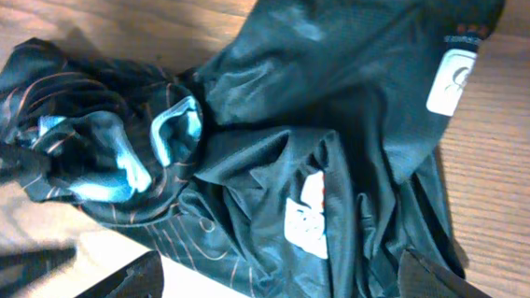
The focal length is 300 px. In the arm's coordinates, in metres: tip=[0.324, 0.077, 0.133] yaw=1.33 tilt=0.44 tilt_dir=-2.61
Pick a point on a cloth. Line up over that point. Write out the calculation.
Cloth: at (288, 202)
Spot straight below the gripper: (331, 201)
Offset right in the picture ≈ -0.028 m
Offset up in the picture ≈ -0.003 m
Picture right, in the arm's axes = (cos(yaw), sin(yaw)) = (cos(1.33), sin(1.33)) = (0.238, 0.971)
Picture up, in the arm's axes = (-sin(yaw), cos(yaw)) = (-0.971, 0.238)
Move = offset right × picture right + offset up × picture up = -0.028 × (0.238, 0.971) + (-0.003) × (-0.971, 0.238) = (-0.004, -0.028) m
Target = tip + move = (0.324, 0.077) + (-0.004, -0.028) = (0.320, 0.049) m
Length of the move = √((-0.004)² + (-0.028)²) = 0.028 m
Lined up before moving (within 0.02 m)? 0.028 ≥ 0.02, so no
